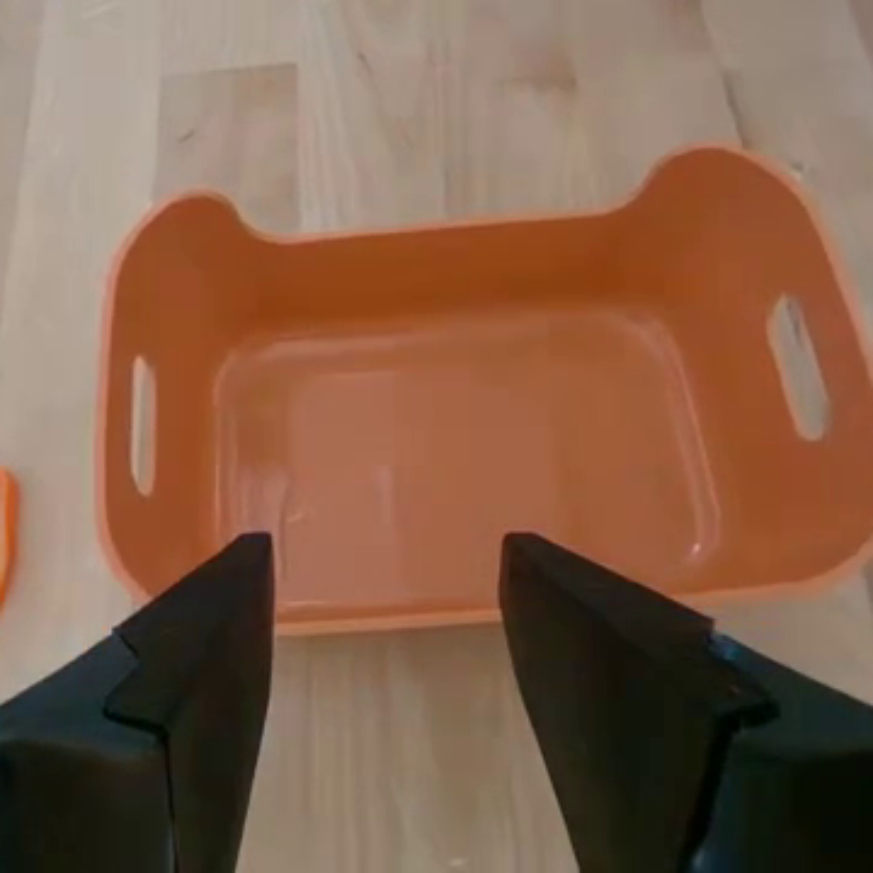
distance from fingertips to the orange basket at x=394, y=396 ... 4.5 in.
